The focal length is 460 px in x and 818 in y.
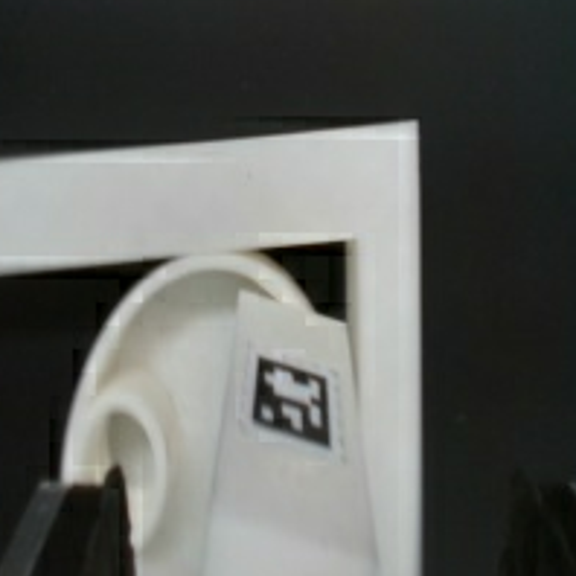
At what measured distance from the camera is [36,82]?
17.3cm

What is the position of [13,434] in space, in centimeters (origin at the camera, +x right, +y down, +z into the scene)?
(-10.9, 3.3, 18.3)

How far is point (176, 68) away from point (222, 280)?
0.162 feet

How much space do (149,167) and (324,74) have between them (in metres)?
0.069

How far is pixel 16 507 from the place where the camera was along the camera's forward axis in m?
0.186

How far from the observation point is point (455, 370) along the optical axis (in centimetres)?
18.7

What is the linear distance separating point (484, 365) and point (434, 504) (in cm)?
3.8

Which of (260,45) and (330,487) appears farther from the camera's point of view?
(260,45)

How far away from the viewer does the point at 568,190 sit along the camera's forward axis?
182 millimetres

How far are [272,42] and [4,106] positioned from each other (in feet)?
0.335

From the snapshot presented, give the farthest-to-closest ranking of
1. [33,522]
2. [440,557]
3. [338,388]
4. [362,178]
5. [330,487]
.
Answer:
[440,557] > [362,178] > [338,388] > [330,487] > [33,522]

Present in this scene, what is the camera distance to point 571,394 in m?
0.190

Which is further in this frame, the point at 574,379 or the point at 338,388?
the point at 574,379

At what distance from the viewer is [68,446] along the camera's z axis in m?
0.152

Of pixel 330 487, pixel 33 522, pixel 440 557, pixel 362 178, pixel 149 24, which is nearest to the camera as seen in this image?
pixel 33 522

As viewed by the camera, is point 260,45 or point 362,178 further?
point 260,45

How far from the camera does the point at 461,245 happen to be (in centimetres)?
18.3

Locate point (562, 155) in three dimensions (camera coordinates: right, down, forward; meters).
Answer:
(0.108, -0.029, 0.181)

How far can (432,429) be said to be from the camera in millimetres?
189

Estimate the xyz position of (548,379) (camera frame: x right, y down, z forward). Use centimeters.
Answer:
(10.6, 2.1, 18.9)

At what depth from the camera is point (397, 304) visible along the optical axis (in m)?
0.154

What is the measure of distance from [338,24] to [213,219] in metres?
0.067

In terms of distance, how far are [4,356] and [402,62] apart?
168mm
